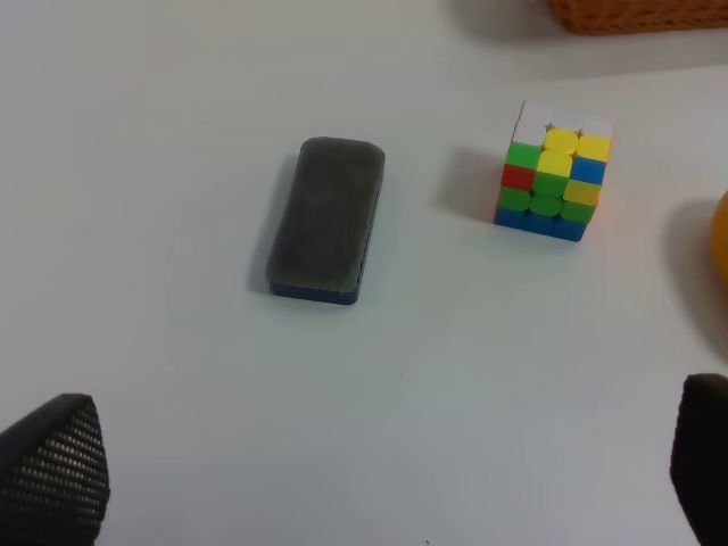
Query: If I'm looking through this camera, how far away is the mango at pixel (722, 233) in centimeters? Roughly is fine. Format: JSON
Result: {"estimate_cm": 30}
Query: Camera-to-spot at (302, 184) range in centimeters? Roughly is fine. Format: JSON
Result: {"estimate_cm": 33}
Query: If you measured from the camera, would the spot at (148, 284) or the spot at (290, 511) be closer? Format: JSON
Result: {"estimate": "spot at (290, 511)"}
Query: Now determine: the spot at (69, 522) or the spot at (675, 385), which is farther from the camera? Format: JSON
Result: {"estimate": "spot at (675, 385)"}
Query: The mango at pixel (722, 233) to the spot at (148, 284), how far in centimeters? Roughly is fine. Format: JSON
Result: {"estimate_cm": 25}
